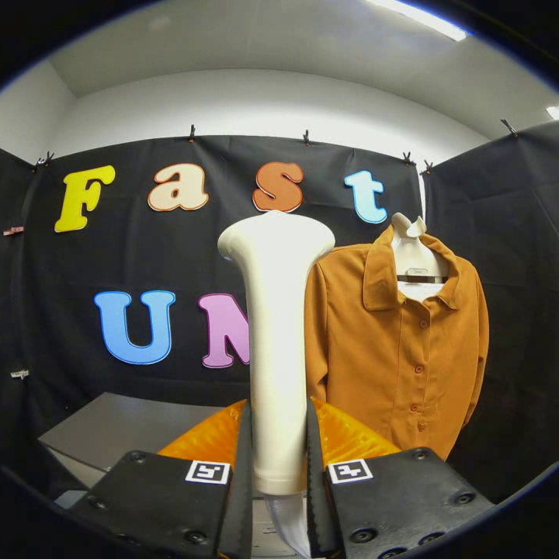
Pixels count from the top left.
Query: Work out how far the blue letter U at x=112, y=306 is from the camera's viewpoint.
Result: 32.0 in
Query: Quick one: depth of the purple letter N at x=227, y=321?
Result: 36.2 in
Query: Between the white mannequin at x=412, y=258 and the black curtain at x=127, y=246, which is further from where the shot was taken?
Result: the black curtain
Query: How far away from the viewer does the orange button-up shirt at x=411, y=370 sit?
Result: 16.5 in
